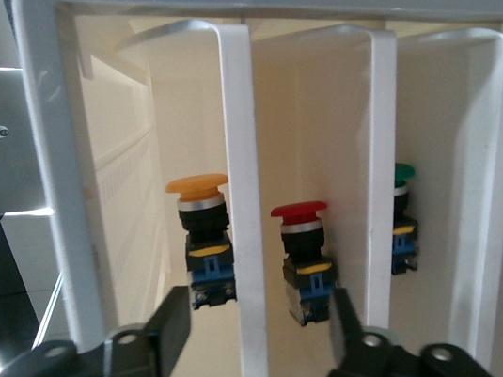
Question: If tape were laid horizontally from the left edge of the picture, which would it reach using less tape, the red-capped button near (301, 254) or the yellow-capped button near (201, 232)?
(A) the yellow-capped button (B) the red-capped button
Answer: (A) the yellow-capped button

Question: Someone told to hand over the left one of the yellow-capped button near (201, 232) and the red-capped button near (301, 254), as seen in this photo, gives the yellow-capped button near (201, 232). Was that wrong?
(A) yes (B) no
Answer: (B) no

